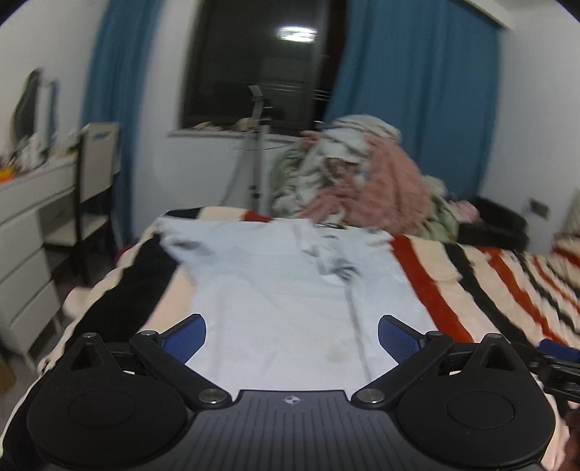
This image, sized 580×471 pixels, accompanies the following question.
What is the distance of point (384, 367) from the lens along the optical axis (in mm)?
328

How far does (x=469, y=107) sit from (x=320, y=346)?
7.088ft

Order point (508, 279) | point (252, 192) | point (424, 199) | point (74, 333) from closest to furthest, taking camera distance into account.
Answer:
point (74, 333)
point (508, 279)
point (424, 199)
point (252, 192)

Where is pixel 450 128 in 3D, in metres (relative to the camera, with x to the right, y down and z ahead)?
(1.173, -0.917, 1.614)

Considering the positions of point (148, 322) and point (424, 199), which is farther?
point (424, 199)

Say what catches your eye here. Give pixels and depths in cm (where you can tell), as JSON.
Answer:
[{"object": "chair", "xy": [94, 170], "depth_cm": 94.6}, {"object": "tripod stand", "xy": [257, 152], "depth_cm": 139.8}, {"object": "white dresser", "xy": [25, 232]}, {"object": "pale blue button shirt", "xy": [283, 290], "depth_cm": 45.9}]

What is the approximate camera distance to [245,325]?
367 millimetres

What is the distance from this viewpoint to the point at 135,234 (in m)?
1.752

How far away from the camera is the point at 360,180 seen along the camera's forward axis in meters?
1.260

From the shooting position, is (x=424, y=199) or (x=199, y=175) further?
(x=199, y=175)

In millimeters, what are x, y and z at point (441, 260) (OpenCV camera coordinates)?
(426, 26, 692)

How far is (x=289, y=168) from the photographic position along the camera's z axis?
146.2cm

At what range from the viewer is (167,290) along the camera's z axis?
393mm

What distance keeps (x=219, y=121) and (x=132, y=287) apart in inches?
63.51

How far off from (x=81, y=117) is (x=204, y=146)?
0.982 meters

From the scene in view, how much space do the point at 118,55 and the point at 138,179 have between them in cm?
93.4

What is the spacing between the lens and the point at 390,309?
1.489ft

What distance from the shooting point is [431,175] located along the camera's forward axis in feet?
5.799
